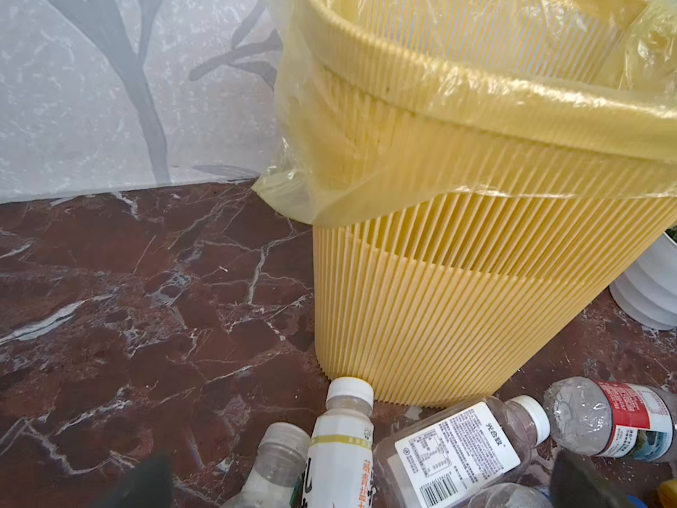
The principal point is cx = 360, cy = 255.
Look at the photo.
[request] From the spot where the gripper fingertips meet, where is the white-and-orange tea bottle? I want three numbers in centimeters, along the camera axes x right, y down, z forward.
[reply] [-1.6, 10.4, 16.5]
